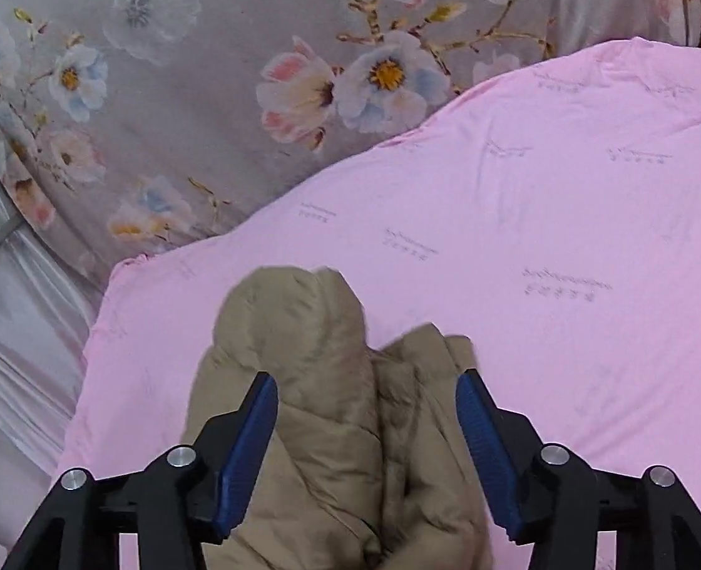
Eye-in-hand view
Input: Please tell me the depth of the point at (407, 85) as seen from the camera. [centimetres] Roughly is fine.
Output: It's 66 cm away.
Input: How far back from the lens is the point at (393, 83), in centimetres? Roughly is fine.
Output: Estimated at 66 cm.
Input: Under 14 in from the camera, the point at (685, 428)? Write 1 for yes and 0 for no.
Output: 1
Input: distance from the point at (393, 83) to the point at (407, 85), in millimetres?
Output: About 27 mm, straight-line.
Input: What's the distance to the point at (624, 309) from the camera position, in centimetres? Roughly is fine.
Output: Roughly 27 cm.
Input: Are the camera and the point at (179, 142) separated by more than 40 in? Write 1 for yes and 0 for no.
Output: 0
